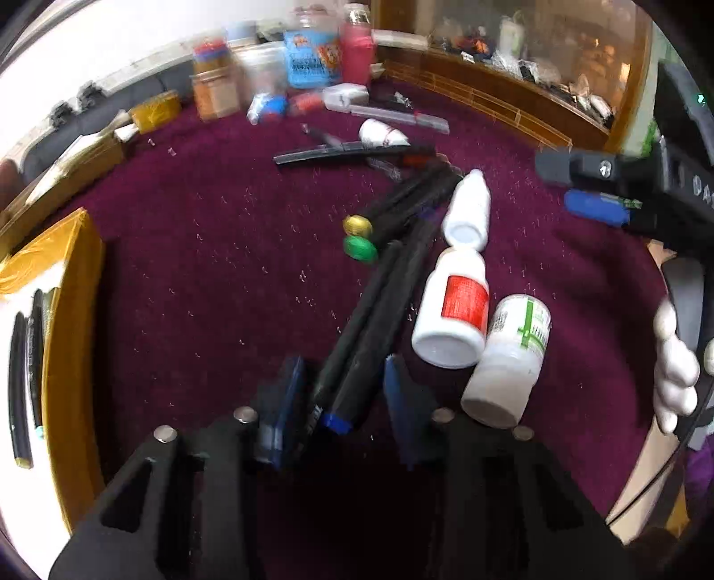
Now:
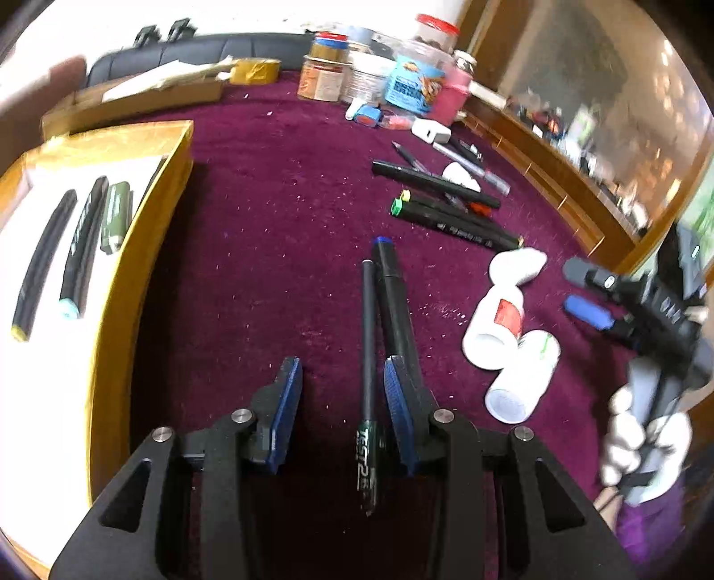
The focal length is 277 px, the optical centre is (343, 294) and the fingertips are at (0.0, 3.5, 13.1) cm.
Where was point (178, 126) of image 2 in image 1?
[74, 219]
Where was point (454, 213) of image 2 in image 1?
[378, 180]
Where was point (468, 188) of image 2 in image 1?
[392, 145]
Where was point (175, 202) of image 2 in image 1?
[92, 293]
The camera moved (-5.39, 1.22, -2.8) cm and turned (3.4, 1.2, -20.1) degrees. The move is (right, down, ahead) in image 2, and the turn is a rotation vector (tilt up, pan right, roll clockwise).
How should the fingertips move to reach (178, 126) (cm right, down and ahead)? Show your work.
Match in image 1: (74, 219)
Lens distortion: too large to triangulate
Depth by eye ≈ 17.3 cm
Right of the camera ≈ -14.1 cm
Down from the camera ≈ -14.3 cm
From the fingertips = (right, down, depth) - fingertips = (-14.1, -14.3, 17.3) - (0.0, 3.5, 13.1) = (-14.1, -17.8, 4.2) cm
Would closing now pinch that exact spot? no
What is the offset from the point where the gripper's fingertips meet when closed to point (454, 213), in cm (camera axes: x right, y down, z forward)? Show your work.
Match in image 1: (378, 180)
Lens distortion: too large to triangulate
Depth by eye ≈ 24.0 cm
Right of the camera ≈ 10.6 cm
Down from the camera ≈ -7.7 cm
From the fingertips = (right, down, depth) - fingertips = (10.6, -7.7, 24.0) - (0.0, 3.5, 13.1) = (10.6, -11.2, 10.9) cm
Would closing now pinch that exact spot? no
